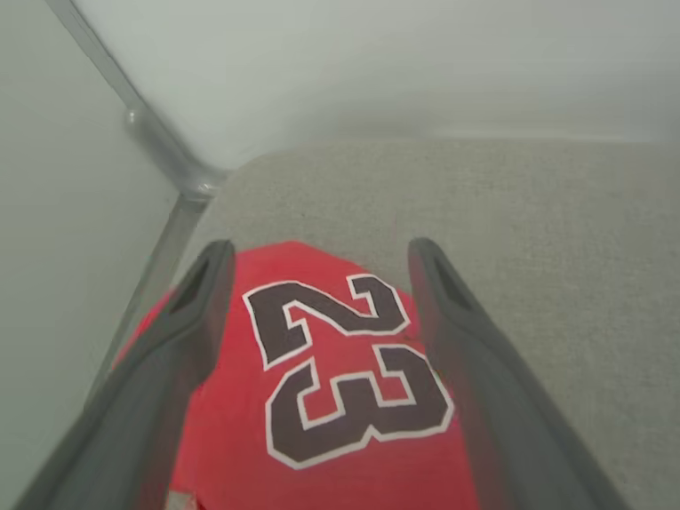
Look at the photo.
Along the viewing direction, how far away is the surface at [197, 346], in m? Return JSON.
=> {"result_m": 0.084}
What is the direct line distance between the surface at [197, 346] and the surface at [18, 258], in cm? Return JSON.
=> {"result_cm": 48.4}
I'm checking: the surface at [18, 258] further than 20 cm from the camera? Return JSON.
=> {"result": true}
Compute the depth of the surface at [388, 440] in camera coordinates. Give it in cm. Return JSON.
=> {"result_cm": 18.2}
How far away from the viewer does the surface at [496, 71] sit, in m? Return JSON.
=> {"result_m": 0.447}
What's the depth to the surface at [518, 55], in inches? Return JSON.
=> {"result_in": 16.7}
